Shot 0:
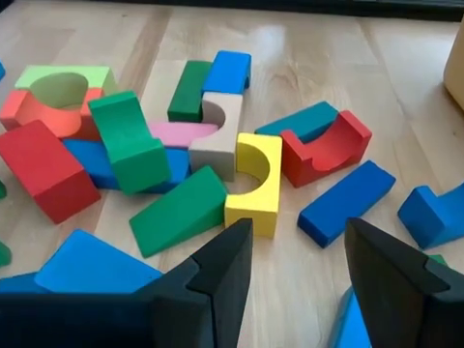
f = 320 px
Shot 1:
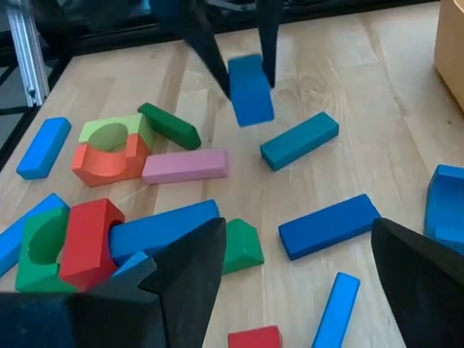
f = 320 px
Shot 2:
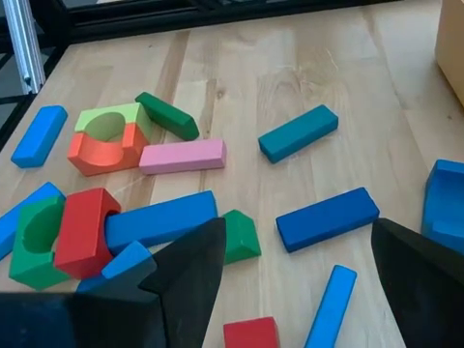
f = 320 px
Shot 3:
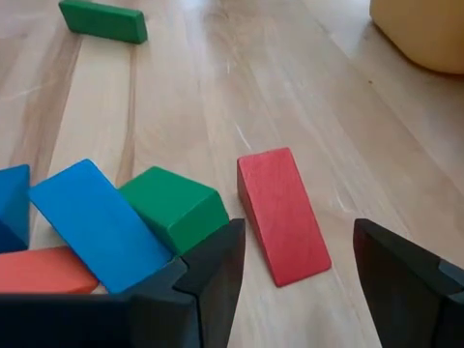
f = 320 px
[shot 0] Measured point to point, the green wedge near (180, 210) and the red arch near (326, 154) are 11 cm apart.
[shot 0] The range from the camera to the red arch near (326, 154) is 23 cm.
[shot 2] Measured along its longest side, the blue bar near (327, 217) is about 7 cm.
